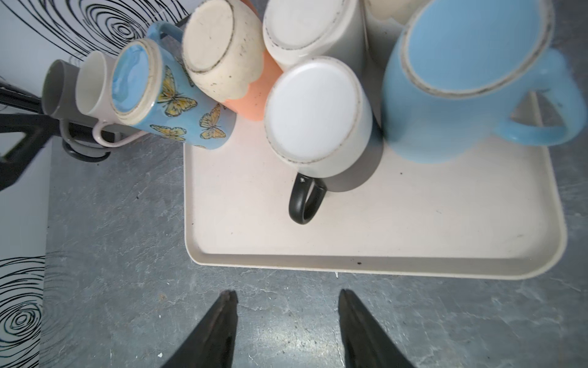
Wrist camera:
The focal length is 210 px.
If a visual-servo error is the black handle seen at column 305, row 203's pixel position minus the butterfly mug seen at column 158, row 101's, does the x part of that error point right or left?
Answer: right
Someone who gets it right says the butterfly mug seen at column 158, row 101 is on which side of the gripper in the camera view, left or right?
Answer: left
